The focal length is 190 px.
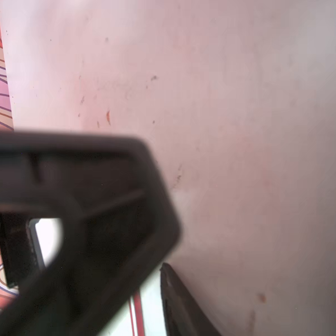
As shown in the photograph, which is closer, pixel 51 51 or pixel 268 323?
pixel 268 323

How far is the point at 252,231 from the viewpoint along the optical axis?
0.07 m

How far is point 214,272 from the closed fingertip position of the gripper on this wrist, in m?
0.04

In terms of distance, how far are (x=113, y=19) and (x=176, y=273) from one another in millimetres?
133

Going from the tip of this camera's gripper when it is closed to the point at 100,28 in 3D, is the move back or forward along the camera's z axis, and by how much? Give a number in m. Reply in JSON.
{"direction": "forward", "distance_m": 0.019}

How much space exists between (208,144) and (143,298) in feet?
0.31

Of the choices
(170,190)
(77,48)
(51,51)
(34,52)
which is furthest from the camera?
(34,52)

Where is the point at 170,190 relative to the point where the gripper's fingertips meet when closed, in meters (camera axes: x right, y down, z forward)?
(0.024, -0.040, 0.002)

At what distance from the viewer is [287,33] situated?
63 millimetres

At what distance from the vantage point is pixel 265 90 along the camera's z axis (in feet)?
0.22

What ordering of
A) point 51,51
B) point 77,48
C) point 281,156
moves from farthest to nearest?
point 51,51
point 77,48
point 281,156

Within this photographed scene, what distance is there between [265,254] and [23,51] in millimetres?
322

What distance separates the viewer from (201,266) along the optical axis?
0.09 metres

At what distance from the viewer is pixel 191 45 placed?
7.9 centimetres

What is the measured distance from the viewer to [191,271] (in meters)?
0.09

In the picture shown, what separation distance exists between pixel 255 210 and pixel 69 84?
153 millimetres

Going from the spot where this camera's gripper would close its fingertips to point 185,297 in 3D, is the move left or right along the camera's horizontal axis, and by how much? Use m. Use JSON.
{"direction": "right", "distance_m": 0.030}

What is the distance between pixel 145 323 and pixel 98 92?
0.461 feet

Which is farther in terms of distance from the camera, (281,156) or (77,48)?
(77,48)

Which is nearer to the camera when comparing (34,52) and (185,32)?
(185,32)

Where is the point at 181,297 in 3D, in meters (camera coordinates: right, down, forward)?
(0.004, 0.046, 0.076)

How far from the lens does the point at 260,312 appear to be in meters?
0.08

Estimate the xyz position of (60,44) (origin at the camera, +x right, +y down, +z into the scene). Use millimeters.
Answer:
(-93, -101, 146)

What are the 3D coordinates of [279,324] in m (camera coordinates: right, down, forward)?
(0.035, 0.048, 0.073)

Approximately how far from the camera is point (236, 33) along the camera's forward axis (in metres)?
0.07

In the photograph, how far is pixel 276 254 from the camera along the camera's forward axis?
2.81 inches

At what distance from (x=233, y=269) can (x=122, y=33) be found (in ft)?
0.39
